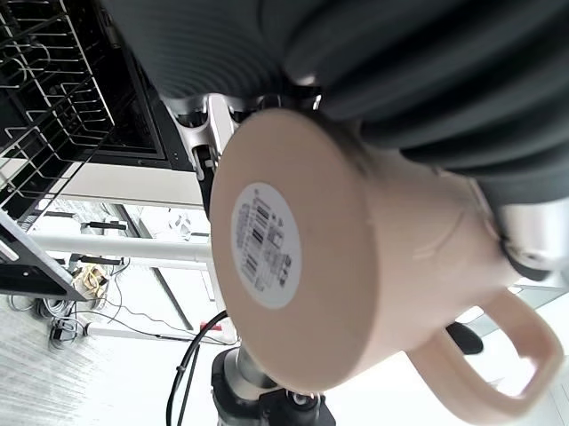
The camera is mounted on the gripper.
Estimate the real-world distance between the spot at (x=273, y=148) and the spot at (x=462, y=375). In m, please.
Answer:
0.091 m
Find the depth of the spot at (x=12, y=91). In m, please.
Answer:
0.421 m
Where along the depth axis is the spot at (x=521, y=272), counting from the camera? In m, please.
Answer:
0.084 m
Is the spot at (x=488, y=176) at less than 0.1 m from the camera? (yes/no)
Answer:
yes
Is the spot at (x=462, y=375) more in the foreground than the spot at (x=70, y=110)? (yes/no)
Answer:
yes
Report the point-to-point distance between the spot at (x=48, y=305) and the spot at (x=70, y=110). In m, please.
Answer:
0.851 m
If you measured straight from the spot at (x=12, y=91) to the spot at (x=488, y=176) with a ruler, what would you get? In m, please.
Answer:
0.624 m
